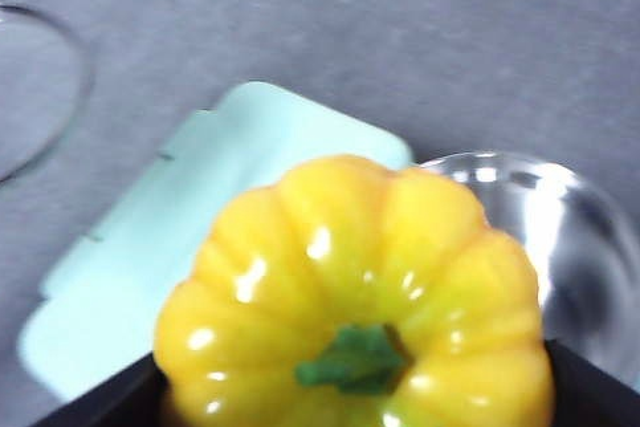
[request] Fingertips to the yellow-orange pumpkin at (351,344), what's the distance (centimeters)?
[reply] 2.6 cm
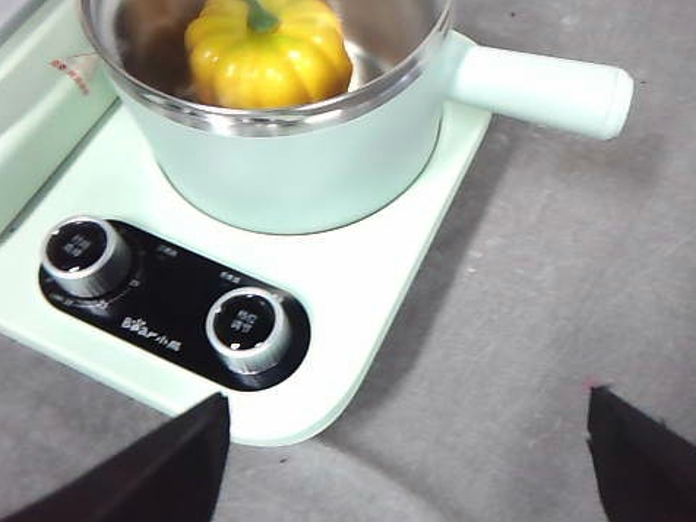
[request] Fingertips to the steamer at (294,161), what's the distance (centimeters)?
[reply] 16.8 cm
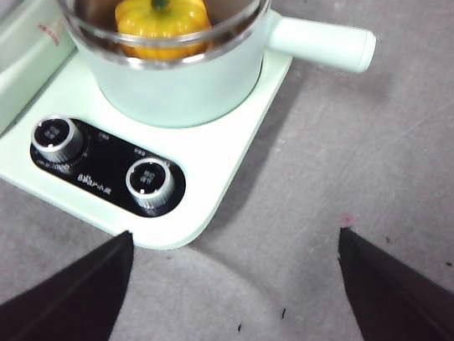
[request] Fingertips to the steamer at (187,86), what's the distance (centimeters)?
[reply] 16.9 cm
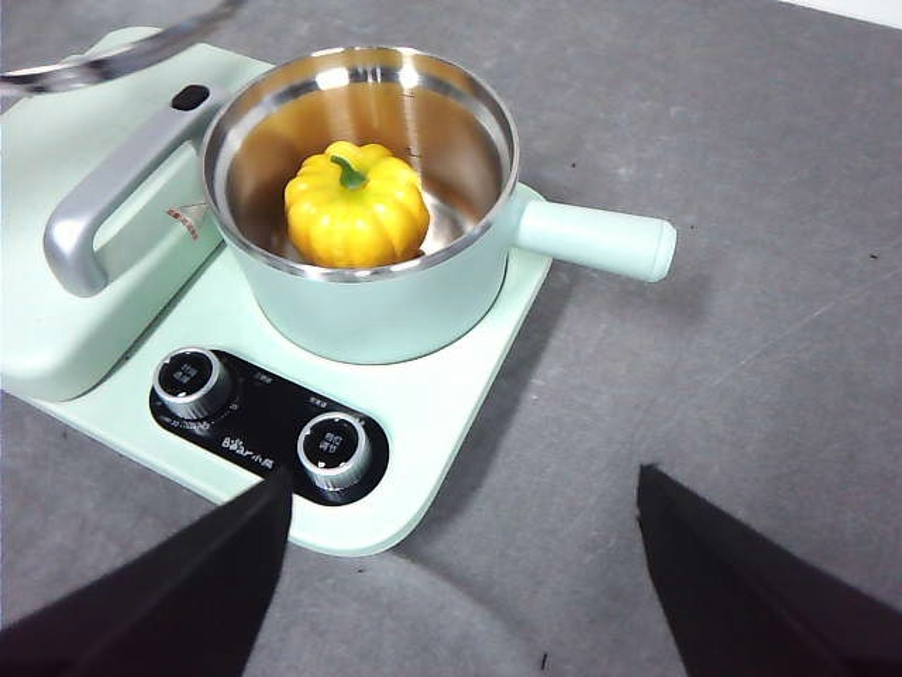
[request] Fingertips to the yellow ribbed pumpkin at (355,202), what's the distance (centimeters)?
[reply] 25.3 cm
